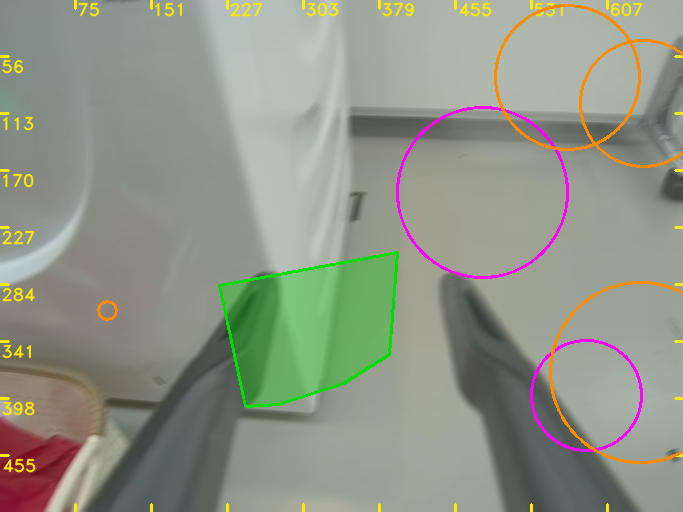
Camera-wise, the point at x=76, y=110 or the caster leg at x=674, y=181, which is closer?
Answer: Weighing the point at x=76, y=110 against the caster leg at x=674, y=181 for camera distance, the nearer is the point at x=76, y=110.
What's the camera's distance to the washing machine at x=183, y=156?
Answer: The camera is separated from the washing machine at x=183, y=156 by 23.0 centimeters.
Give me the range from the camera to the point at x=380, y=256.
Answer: Along the camera's viewing axis, the point at x=380, y=256 is 67.7 centimeters out.
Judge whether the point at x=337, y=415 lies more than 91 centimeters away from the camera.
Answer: No
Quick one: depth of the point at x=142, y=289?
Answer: Judging by eye, the point at x=142, y=289 is 31.5 centimeters from the camera.
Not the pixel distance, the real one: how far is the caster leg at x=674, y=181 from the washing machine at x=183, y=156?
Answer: Straight-line distance, the caster leg at x=674, y=181 to the washing machine at x=183, y=156: 82.8 centimeters.
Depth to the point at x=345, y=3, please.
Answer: From where the picture was taken, the point at x=345, y=3 is about 72.3 centimeters away.
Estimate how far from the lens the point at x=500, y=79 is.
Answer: From the viewpoint of this photo, the point at x=500, y=79 is 77.9 centimeters away.
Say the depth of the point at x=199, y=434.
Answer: The estimated depth of the point at x=199, y=434 from the camera is 6.7 centimeters.
